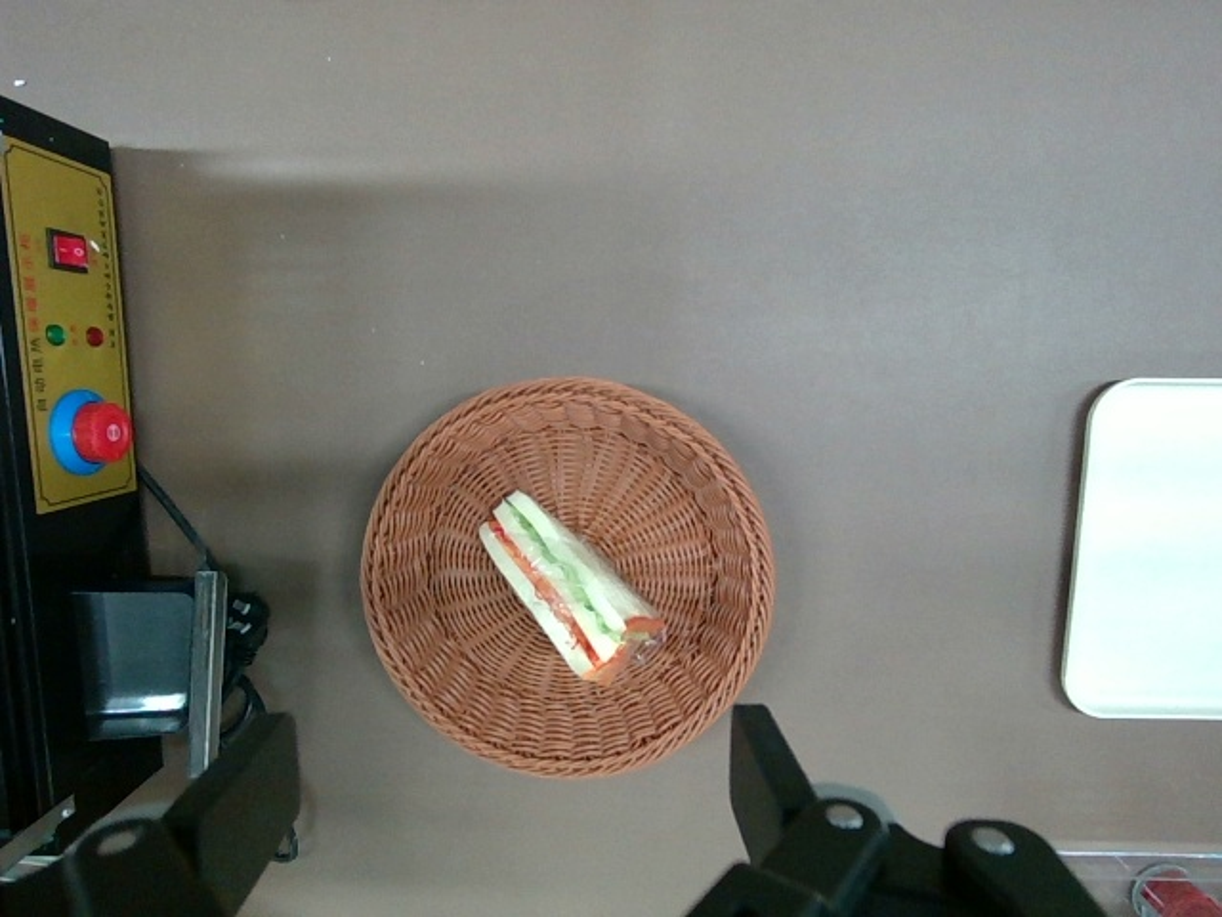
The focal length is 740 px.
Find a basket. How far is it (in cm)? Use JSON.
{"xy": [438, 631], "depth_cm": 56.7}
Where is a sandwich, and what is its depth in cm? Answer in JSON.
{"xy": [571, 587], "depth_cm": 48.4}
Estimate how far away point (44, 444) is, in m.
0.465
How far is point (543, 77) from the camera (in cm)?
53.2
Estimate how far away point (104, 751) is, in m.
0.527
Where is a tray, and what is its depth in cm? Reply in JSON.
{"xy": [1148, 554], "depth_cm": 56.6}
